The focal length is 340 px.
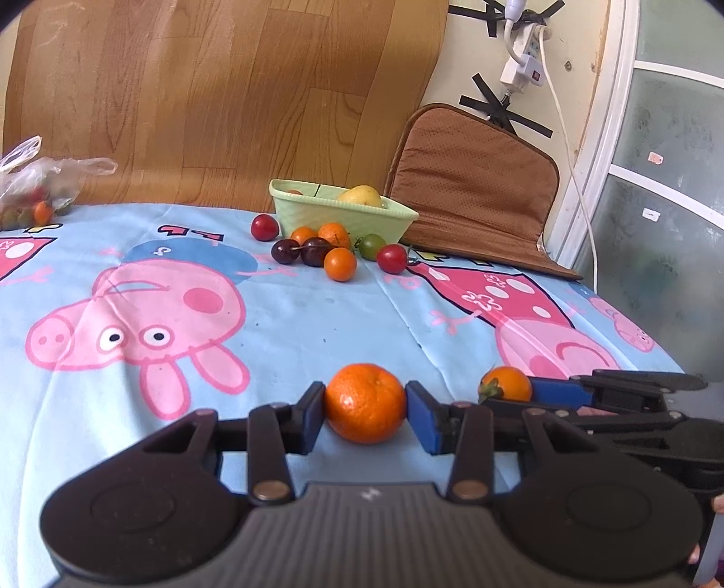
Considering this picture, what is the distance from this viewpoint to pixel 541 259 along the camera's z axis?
57.5cm

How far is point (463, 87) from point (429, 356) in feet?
1.63

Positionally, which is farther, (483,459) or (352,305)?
(352,305)

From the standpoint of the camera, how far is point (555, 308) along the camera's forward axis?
1.221 ft

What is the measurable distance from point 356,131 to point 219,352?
1.409 feet

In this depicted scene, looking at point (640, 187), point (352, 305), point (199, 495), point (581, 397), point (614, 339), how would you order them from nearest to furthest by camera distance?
point (199, 495)
point (581, 397)
point (352, 305)
point (614, 339)
point (640, 187)

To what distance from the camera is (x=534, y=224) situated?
645 mm

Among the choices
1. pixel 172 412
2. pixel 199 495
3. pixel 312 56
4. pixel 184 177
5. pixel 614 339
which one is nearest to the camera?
pixel 199 495

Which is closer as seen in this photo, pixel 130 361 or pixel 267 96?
pixel 130 361

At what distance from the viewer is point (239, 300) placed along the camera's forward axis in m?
0.23

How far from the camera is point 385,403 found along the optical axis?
0.14 m

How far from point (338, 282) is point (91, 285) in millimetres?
212

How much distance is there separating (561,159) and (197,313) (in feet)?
2.42

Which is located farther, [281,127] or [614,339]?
[281,127]

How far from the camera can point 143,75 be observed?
1.038 ft

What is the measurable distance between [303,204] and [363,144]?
0.24m

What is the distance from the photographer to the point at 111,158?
0.37 m

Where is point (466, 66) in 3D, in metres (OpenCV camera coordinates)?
(0.163, -0.419, 0.449)

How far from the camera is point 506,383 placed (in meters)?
0.17

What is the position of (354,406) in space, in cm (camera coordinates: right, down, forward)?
(-0.7, 3.9, 13.4)

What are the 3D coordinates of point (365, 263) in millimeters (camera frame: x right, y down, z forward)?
(-6, -49, 347)

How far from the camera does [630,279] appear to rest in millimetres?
527

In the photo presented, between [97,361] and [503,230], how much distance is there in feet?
2.17
